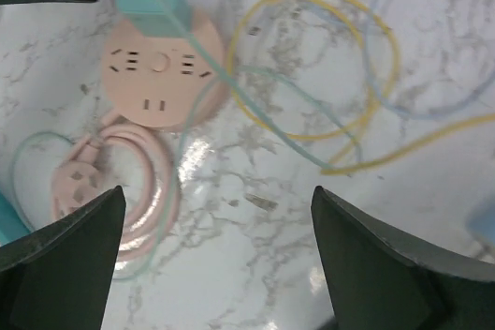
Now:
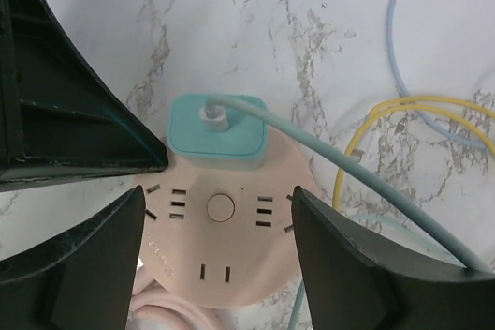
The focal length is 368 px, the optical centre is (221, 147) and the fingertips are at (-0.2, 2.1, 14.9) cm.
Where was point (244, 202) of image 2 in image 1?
[175, 58]
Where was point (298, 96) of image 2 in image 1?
out of view
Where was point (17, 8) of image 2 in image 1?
out of view
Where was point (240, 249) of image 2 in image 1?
[171, 89]
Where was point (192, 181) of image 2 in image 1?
[141, 46]
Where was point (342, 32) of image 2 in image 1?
out of view
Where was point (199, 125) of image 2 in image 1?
out of view
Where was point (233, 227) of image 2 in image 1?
[167, 75]
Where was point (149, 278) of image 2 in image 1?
[116, 114]
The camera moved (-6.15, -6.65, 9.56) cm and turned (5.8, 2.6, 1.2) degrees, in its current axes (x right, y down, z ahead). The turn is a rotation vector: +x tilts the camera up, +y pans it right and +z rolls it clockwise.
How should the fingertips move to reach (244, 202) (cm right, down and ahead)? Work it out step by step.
Same point in image 1: (175, 58)
Lens distortion: small
With the camera's turn undone = (175, 58) rotated by (-5.8, -2.6, -1.2) degrees = (158, 97)
Shift in y = 97 - 202 = -105 px
Pixels from centre = 97 - 147 = -50 px
Depth = (focal length * move down - pixels from centre * move ahead) / shift = (368 * (-6.65) - (-50) * 9.56) / (-105) = (-2447.2 - (-478)) / (-105) = -1969.2 / (-105) = 18.8 cm
Right of the camera = (x - centre x) * depth / focal length = (244 - 221) * 18.8 / 368 = 1.2 cm
Down from the camera = (y - centre y) * depth / focal length = (202 - 147) * 18.8 / 368 = 2.8 cm
From the fingertips = (right, down, depth) - fingertips = (1.2, 2.8, 18.8) - (-0.2, 2.1, 14.9) = (1.4, 0.7, 3.9) cm
Between the fingers? no
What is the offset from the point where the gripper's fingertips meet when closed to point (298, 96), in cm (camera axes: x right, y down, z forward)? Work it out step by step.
Same point in image 1: out of view, so can't triangulate
Depth: about 22.5 cm
Right of the camera = (x - centre x) * depth / focal length = (298 - 221) * 22.5 / 368 = 4.7 cm
Down from the camera = (y - centre y) * depth / focal length = (96 - 147) * 22.5 / 368 = -3.1 cm
From the fingertips = (right, down, depth) - fingertips = (4.7, -3.1, 22.5) - (-0.2, 2.1, 14.9) = (4.9, -5.2, 7.6) cm
Between the fingers? no
